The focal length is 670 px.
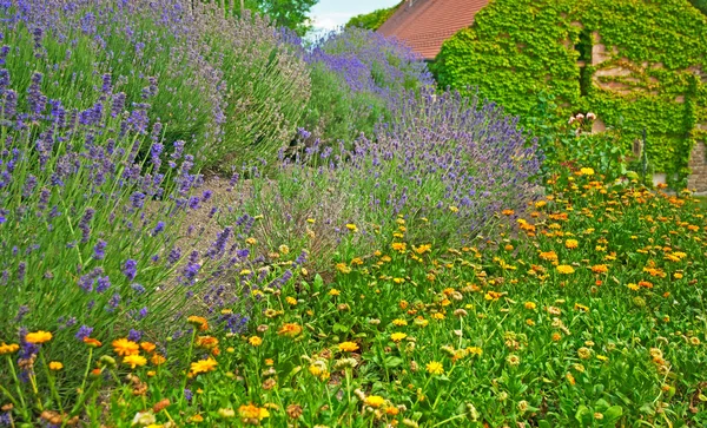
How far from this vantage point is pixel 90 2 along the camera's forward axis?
19.2 feet

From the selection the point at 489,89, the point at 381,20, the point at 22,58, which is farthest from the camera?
the point at 381,20

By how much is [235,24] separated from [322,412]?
5.86m

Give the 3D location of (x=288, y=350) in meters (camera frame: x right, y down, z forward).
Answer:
(-0.29, 0.60, 2.95)

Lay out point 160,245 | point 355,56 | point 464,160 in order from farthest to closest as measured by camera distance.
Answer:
point 355,56, point 464,160, point 160,245

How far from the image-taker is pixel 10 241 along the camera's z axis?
2.43m

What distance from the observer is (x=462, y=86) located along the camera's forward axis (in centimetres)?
1443

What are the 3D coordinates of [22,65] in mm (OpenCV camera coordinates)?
(-2139, -961, 4355)

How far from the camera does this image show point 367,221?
16.1 ft

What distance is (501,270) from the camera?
4.61 metres

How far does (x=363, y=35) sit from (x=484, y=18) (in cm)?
292

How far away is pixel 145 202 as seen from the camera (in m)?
2.94

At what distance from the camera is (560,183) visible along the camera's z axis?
728cm

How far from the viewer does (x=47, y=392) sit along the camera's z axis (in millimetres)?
2412

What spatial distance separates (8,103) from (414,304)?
7.09ft

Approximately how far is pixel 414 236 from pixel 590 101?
12.0 metres

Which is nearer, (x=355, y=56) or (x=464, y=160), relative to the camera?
(x=464, y=160)

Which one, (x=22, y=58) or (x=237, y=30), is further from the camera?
(x=237, y=30)

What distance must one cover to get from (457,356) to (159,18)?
4585mm

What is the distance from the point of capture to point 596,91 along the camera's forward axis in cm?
1541

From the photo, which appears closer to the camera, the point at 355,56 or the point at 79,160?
the point at 79,160

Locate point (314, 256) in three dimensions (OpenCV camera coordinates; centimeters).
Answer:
(-25, 26, 419)

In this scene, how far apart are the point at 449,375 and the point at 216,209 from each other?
4.31ft
